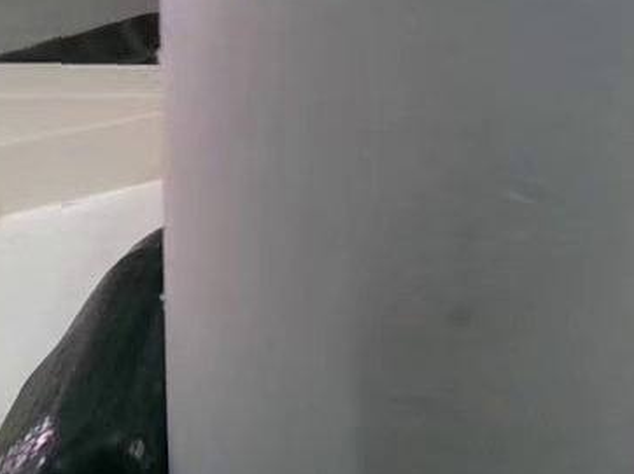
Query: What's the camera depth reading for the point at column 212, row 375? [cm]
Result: 5.7 centimeters
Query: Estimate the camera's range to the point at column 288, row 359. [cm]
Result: 5.4 centimeters
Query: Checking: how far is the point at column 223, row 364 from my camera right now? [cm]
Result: 5.6 centimeters
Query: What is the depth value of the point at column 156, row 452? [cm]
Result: 6.1 centimeters
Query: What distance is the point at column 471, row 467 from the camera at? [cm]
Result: 5.7 centimeters
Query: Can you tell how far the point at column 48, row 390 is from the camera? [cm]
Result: 6.3 centimeters
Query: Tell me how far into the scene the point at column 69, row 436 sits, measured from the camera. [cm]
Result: 5.8 centimeters
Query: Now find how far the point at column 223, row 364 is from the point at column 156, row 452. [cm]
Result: 1.1 centimeters
